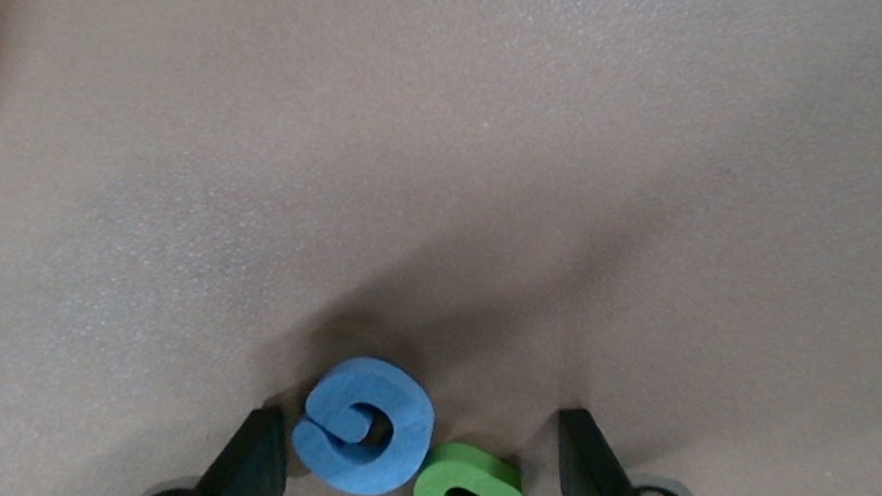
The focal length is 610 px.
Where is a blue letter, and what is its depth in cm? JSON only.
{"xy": [363, 425], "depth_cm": 14.6}
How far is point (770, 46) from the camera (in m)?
0.132
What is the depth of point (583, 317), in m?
0.144
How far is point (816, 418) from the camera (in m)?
0.145
